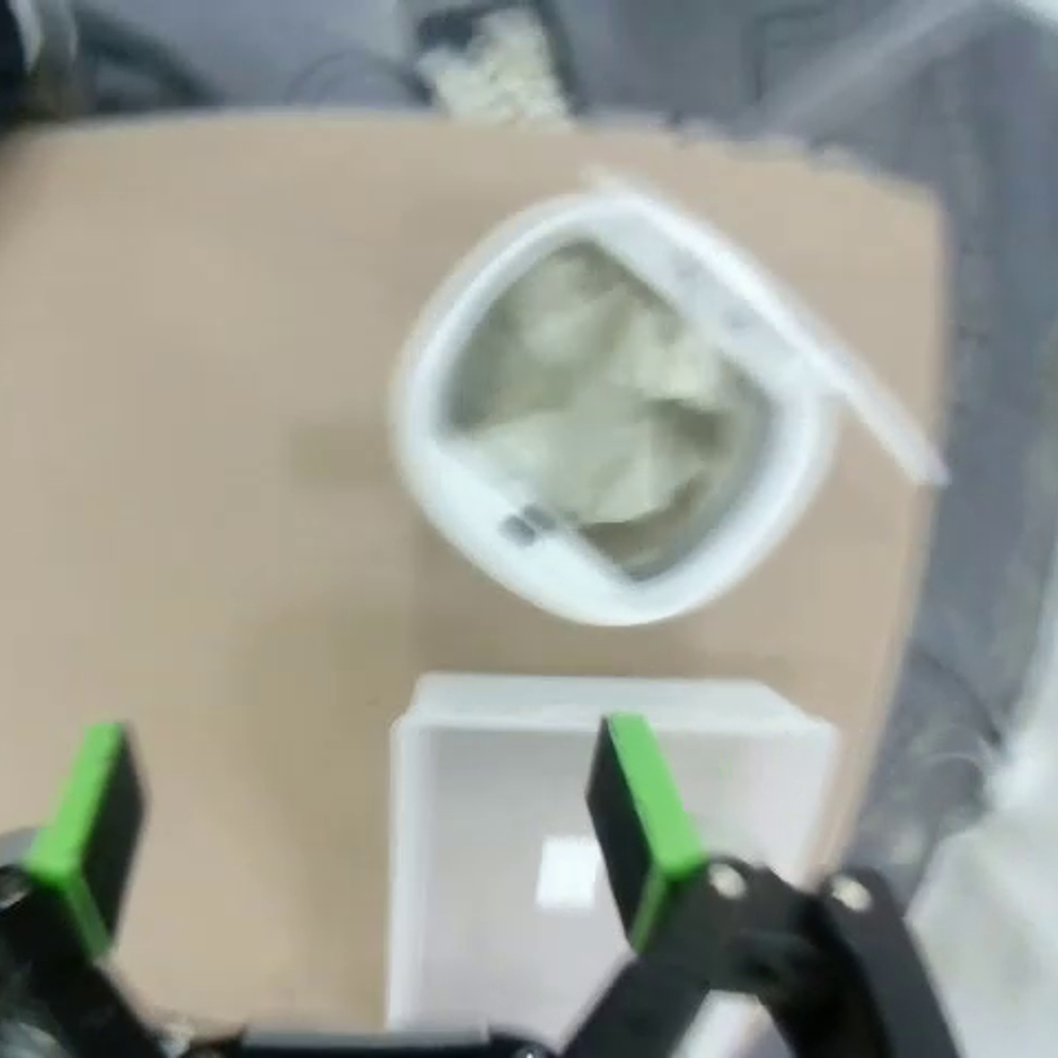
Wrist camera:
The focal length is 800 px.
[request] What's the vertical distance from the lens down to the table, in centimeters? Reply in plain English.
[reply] The camera is at 39.0cm.
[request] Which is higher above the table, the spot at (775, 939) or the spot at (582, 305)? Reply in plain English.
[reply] It's the spot at (775, 939).
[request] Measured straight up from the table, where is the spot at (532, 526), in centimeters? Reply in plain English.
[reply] It's 12.8cm up.
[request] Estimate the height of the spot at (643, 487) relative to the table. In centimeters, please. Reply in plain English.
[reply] It's 7.4cm up.
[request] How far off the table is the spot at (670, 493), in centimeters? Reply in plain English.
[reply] Its height is 7.5cm.
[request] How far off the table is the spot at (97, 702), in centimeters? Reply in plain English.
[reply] Its height is 0.0cm.
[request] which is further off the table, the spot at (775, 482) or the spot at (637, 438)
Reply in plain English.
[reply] It's the spot at (775, 482).
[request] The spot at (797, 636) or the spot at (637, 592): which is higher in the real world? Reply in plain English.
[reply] It's the spot at (637, 592).
